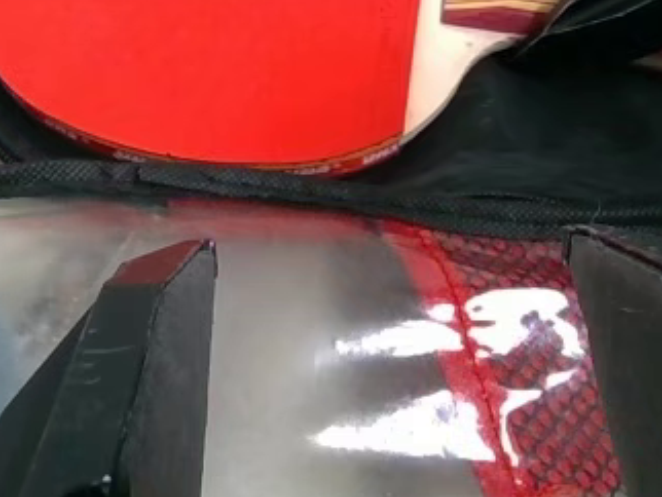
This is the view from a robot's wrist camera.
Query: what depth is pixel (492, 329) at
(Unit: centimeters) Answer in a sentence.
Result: It's 19.1cm away.
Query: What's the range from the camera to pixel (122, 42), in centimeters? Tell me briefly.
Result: 22.1cm from the camera.
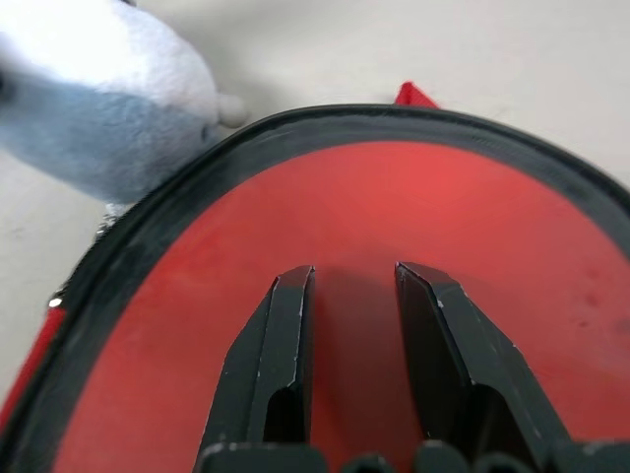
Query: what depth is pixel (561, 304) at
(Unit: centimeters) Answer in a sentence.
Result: It's 10.3cm away.
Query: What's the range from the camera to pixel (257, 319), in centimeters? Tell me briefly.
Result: 7.3cm from the camera.
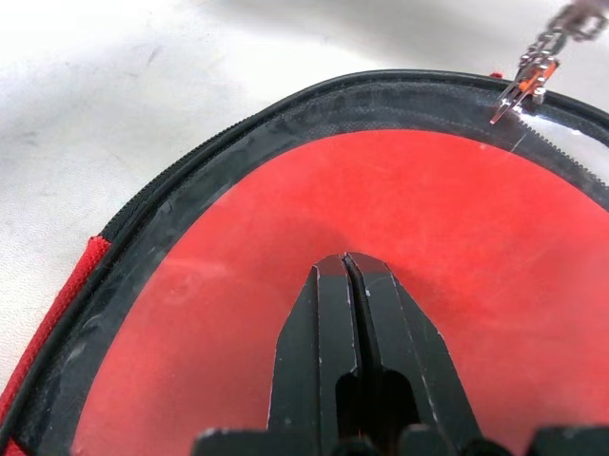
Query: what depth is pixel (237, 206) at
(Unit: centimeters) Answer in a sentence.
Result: It's 11.2cm away.
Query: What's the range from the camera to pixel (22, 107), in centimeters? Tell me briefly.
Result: 14.7cm from the camera.
